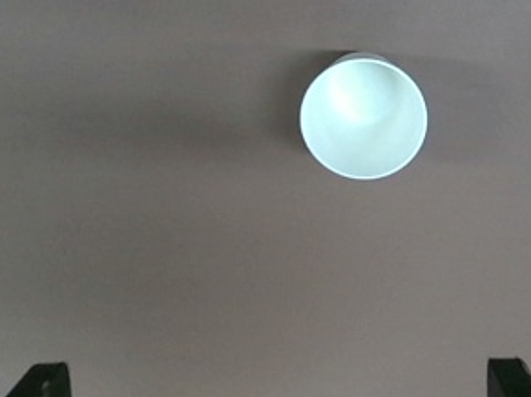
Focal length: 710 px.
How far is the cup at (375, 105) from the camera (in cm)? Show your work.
Real size ≈ 8.1 cm
Edge pixels: (319, 162), (407, 74)
Apparent size = √((407 - 319)² + (162 - 74)²) = 124 px
Depth = focal length × real size / apparent size = 710 × 8.1 / 124 = 46.4 cm
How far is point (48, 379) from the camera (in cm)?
13.8
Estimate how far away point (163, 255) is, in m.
0.547
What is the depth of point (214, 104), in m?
0.514
